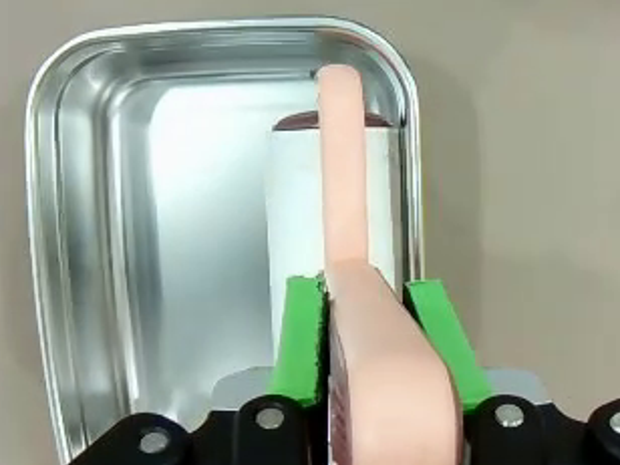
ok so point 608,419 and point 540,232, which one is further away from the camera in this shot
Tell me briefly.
Between point 608,419 and point 540,232, the greater distance from the camera belongs to point 540,232.

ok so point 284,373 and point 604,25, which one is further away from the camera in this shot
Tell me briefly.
Between point 284,373 and point 604,25, the greater distance from the camera belongs to point 604,25.

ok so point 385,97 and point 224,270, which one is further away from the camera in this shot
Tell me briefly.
Between point 385,97 and point 224,270, the greater distance from the camera belongs to point 224,270.

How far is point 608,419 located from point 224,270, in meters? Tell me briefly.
Point 224,270 lies at a distance from point 608,419 of about 0.197 metres.

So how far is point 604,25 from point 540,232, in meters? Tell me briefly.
Point 604,25 and point 540,232 sit about 0.085 metres from each other.

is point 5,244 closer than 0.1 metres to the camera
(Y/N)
N

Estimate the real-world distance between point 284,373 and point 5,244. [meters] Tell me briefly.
From point 284,373 to point 5,244 it is 0.211 metres.

